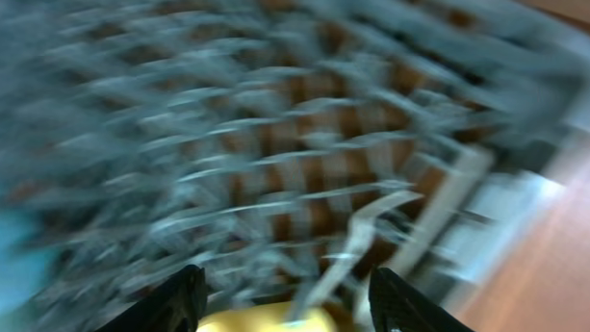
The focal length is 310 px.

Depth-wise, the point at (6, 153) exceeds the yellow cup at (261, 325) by 13.3 centimetres.
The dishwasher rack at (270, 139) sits 28.3 centimetres from the camera.
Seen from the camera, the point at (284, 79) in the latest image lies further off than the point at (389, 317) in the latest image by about 20.0 centimetres.
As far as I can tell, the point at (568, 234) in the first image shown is 24.6 centimetres from the camera.
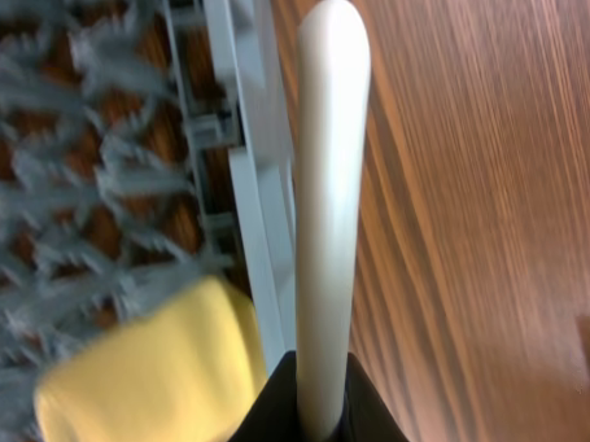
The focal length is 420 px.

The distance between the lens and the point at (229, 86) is 16.1 centimetres.
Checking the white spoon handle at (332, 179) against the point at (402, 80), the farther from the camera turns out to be the point at (402, 80).
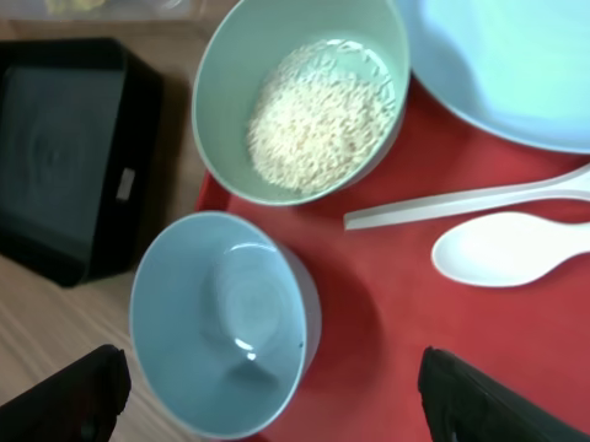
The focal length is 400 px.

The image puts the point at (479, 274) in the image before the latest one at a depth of 25.9 centimetres.
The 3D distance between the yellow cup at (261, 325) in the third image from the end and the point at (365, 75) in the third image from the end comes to 20.9 centimetres.
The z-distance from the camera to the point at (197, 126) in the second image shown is 24.8 centimetres.
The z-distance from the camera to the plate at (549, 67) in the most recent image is 18.7 centimetres.
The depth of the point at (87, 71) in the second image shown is 25.1 centimetres.
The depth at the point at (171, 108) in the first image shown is 29.8 centimetres.
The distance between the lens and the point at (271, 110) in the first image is 28.3 centimetres.
